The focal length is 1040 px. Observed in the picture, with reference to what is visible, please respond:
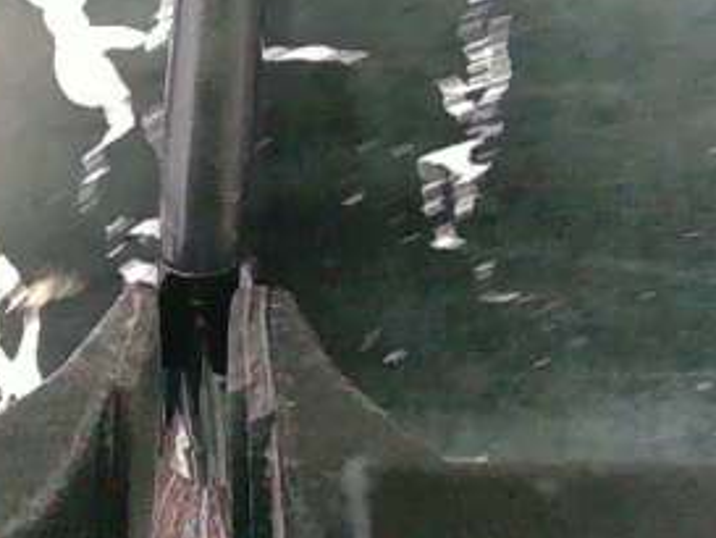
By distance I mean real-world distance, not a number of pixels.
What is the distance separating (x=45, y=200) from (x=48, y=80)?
0.021m

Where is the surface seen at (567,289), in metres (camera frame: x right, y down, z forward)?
(0.030, 0.003, 0.154)

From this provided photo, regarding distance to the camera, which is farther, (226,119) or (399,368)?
(399,368)

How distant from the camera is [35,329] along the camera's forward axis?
174 mm

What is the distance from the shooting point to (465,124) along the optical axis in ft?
0.472

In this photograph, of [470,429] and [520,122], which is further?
[470,429]

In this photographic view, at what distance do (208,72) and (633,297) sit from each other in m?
0.069

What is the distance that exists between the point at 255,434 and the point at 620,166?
74 mm

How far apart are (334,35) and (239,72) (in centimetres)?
1.5

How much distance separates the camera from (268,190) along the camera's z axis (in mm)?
153

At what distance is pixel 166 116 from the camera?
0.450ft

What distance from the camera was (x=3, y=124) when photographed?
0.508ft

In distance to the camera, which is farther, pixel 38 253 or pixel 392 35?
pixel 38 253

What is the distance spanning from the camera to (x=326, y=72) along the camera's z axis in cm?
14.3

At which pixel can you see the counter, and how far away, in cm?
(675, 211), 14.6 cm

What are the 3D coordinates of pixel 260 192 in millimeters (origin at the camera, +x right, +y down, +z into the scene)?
(-15, -11, 154)

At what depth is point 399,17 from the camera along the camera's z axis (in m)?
0.137

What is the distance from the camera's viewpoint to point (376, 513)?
3.8 cm
